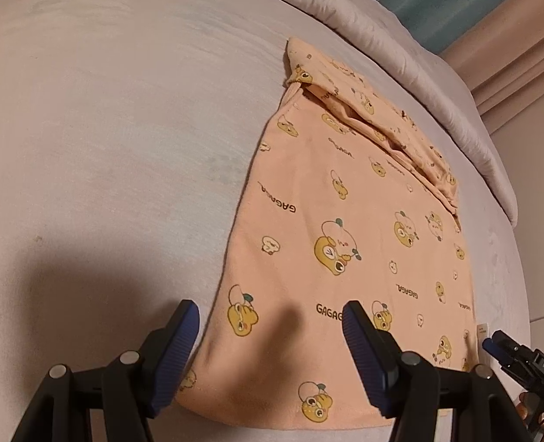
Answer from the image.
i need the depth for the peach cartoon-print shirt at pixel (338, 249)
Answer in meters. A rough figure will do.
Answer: Around 0.19 m.
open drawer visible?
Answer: No.
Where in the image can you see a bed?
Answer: (78, 149)
